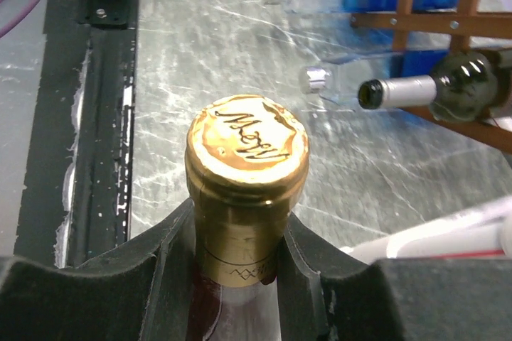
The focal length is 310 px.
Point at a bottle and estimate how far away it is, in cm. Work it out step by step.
Pixel: (478, 87)
Edges: (448, 54), (455, 122)
Apparent span = √((455 − 448)² + (122 − 54)²) = 68 px
Real span ≈ 7.0 cm
Distance from the camera = focal length × real span ÷ apparent span = 310 × 7.0 ÷ 68 = 31.9 cm
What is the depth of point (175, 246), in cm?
9.8
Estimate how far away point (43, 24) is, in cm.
43.8
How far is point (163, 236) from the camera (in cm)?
9.6
